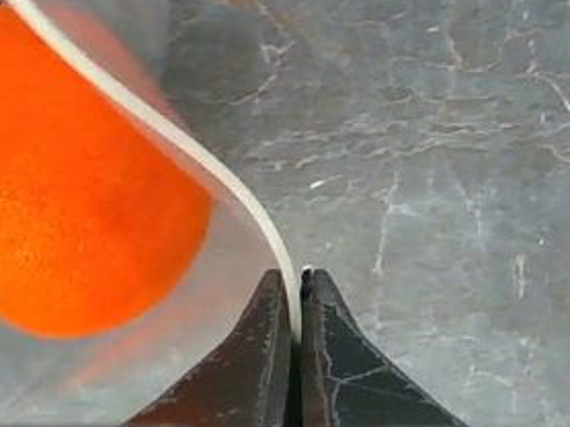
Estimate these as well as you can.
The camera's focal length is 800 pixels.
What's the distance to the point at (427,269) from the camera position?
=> 9.5 inches.
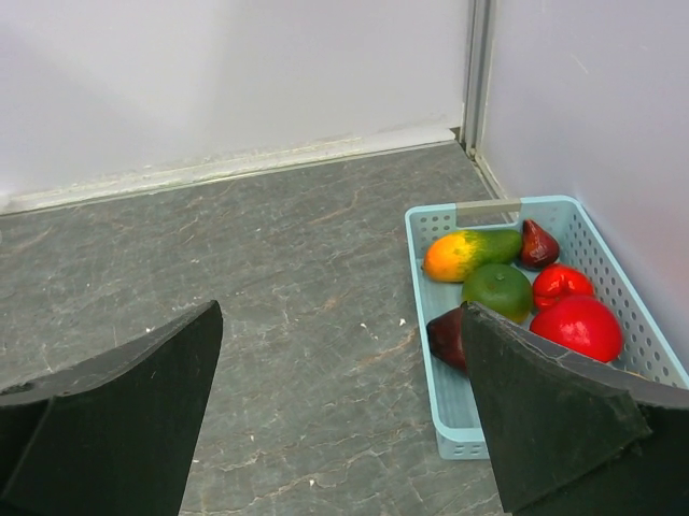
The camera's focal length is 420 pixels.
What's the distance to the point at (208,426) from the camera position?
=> 17.6 inches.
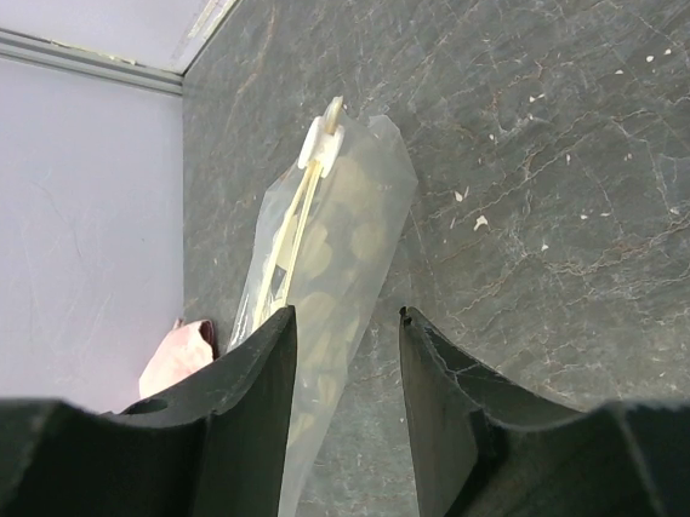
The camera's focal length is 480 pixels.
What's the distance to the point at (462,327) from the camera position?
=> 11.8 inches.
